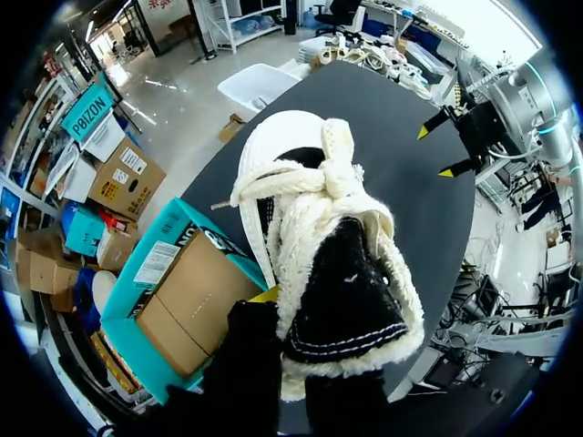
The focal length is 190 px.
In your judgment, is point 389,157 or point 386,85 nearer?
point 389,157

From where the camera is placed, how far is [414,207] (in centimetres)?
39.7

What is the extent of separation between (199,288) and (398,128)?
67.2 cm

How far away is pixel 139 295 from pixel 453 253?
74.2 centimetres

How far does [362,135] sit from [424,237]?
0.31 meters

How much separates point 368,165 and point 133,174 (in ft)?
4.82

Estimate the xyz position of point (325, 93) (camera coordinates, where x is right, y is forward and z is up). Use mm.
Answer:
(103, 525, 389)

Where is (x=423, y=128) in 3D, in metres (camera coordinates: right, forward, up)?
(0.260, 0.294, 0.172)

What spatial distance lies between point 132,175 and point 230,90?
3.072 ft

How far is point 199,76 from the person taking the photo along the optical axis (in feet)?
5.95

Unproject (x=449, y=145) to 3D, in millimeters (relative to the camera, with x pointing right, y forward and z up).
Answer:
(528, 460, 234)

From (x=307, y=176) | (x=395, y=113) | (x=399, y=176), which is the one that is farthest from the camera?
(x=395, y=113)

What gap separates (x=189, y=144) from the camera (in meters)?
1.41

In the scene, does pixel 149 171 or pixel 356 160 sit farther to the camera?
pixel 149 171

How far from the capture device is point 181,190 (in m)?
1.28

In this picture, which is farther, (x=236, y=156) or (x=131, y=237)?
(x=131, y=237)

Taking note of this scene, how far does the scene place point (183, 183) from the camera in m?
1.30

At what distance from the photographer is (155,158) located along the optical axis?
1.40 m

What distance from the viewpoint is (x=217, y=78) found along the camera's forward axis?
173.2cm

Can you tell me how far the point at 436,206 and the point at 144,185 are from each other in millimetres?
1714

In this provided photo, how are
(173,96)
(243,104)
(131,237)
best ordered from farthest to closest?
(173,96)
(131,237)
(243,104)

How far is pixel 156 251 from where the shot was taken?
0.936 ft

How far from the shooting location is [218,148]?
1.38m
